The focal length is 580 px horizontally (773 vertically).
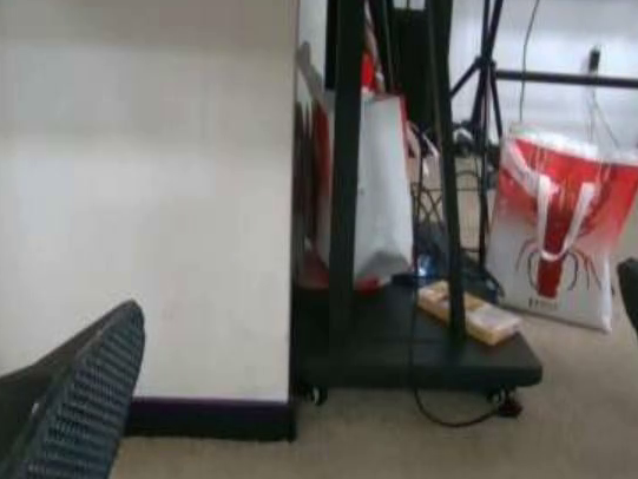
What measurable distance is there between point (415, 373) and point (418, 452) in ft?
0.324

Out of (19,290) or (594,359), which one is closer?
(19,290)

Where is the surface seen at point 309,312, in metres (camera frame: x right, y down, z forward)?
(-0.015, 0.100, 1.041)

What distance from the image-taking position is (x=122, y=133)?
2.489 ft

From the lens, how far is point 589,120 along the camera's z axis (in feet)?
9.297

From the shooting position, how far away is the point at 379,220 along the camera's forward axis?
3.353 feet

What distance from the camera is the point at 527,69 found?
2.809m

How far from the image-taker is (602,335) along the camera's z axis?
1240 mm

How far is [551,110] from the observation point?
281.4cm

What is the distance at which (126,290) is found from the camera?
81.0 cm

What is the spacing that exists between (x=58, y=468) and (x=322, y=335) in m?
0.907

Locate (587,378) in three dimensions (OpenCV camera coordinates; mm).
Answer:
(512, 199, 1078)

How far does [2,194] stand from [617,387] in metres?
1.052

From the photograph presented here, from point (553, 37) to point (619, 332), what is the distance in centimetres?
183.0

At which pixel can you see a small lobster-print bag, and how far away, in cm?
(565, 230), 121.9 cm

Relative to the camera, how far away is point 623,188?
1188mm

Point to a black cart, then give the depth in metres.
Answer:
(401, 339), 0.983 metres

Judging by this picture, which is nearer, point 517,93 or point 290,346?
point 290,346

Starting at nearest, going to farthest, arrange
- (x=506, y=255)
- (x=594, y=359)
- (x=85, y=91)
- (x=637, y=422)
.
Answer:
(x=85, y=91) < (x=637, y=422) < (x=594, y=359) < (x=506, y=255)
